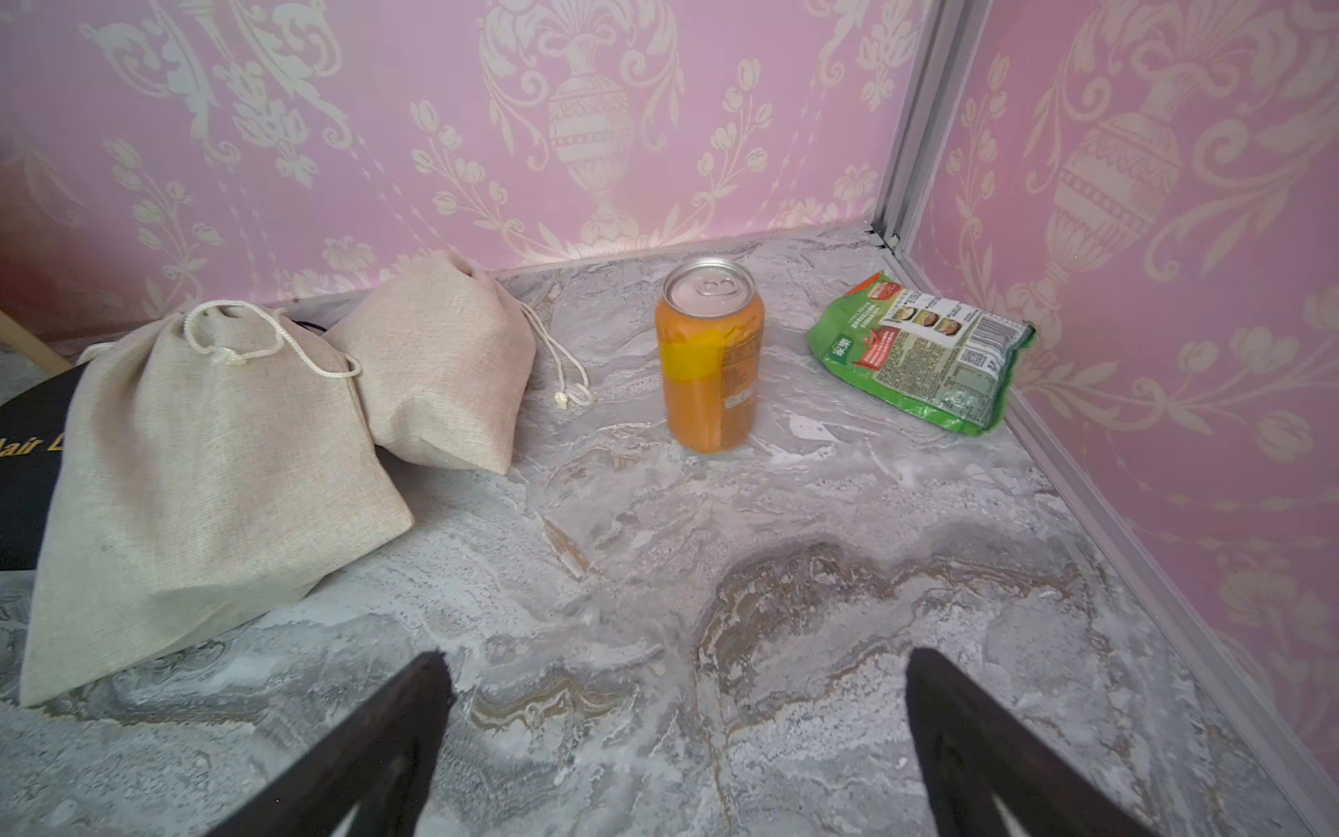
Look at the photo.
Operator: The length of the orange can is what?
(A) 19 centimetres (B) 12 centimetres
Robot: (B)
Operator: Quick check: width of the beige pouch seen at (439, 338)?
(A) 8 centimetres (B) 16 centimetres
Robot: (B)
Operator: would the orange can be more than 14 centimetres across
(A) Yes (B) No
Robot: (B)
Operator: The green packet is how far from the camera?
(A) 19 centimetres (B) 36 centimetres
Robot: (B)
